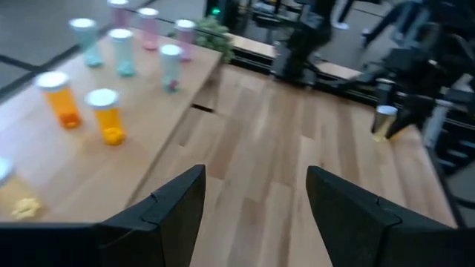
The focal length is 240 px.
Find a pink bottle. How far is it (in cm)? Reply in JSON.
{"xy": [185, 25], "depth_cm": 36.6}
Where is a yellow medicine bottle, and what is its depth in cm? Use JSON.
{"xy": [102, 97], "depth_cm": 23.2}
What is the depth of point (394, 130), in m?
0.55
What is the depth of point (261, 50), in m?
0.77
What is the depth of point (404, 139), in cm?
60.4
